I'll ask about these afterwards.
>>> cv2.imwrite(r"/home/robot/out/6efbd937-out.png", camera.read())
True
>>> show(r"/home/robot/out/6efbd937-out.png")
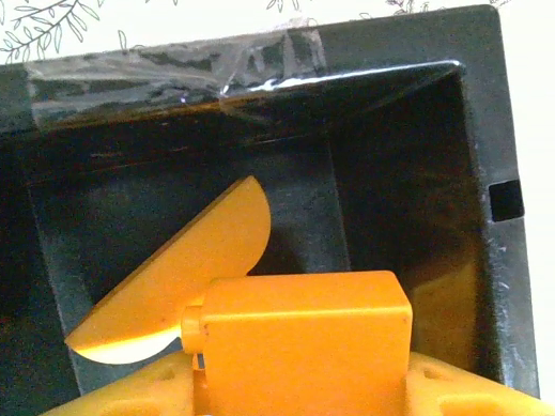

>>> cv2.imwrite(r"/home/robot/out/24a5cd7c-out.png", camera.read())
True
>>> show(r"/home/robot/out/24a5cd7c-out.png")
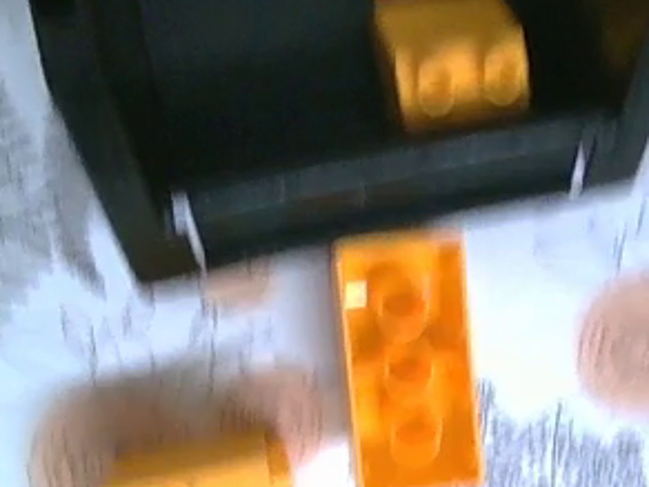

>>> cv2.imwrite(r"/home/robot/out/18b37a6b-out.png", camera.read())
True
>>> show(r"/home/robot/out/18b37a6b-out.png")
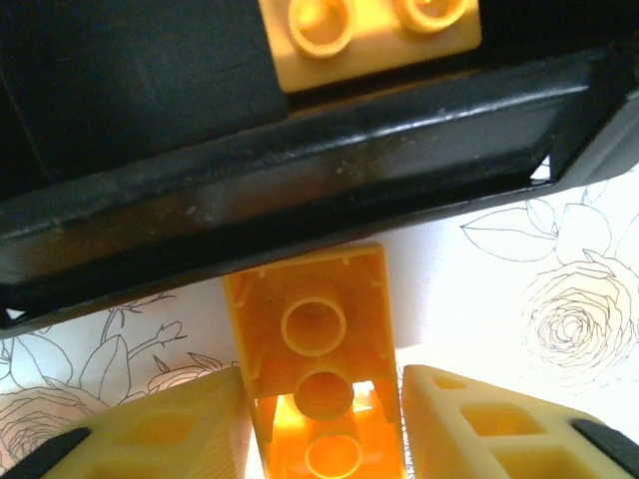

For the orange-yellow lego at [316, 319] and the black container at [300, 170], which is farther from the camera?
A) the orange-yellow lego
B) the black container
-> A)
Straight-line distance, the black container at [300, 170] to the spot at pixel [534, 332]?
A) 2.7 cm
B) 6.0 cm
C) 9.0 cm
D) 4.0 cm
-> C)
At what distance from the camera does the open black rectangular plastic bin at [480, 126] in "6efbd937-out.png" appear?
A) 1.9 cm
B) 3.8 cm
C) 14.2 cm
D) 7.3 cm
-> D)
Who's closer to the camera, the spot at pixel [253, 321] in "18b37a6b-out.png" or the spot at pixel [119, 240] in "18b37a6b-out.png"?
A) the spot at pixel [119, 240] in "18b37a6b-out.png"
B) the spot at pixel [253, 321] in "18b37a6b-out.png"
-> A)
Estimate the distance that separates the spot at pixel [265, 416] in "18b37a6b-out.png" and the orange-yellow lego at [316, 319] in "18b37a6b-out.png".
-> 2.4 cm.
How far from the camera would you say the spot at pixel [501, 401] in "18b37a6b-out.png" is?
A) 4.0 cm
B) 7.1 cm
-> B)
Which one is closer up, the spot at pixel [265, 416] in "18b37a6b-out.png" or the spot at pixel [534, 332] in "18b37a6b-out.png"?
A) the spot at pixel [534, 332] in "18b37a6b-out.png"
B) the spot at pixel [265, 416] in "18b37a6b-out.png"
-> B)
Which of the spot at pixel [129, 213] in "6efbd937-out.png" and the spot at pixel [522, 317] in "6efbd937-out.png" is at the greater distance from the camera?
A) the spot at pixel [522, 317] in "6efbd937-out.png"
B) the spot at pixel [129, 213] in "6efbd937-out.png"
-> B)
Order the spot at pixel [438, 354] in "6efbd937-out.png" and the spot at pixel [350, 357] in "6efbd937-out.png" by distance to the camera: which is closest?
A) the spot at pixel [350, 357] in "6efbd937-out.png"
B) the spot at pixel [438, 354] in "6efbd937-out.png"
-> A)
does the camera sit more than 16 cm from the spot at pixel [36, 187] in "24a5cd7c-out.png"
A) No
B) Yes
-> B)
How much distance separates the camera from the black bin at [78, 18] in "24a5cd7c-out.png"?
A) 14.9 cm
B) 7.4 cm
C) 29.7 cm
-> A)
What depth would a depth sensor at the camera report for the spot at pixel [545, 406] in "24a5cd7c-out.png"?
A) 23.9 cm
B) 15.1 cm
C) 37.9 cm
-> A)
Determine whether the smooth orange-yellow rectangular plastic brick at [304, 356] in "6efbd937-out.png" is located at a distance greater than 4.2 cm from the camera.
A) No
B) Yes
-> B)
